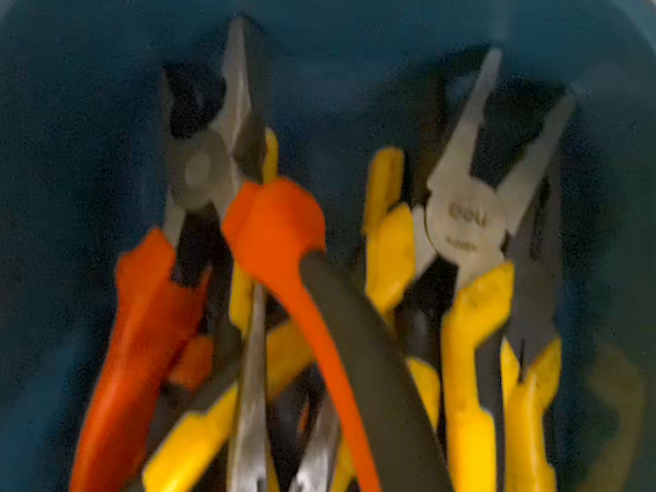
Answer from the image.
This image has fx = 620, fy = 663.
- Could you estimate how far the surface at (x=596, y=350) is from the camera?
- About 6.4 inches.
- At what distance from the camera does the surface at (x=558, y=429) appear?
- About 7.0 inches.
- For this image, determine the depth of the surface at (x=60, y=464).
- About 6.9 inches.
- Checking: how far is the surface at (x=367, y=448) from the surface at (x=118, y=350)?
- About 3.2 inches.
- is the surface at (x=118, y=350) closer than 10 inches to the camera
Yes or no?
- Yes.
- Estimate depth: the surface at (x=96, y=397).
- About 6.4 inches.
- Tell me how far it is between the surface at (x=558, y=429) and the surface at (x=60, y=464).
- About 5.7 inches.
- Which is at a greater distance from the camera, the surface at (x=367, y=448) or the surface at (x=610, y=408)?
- The surface at (x=610, y=408).
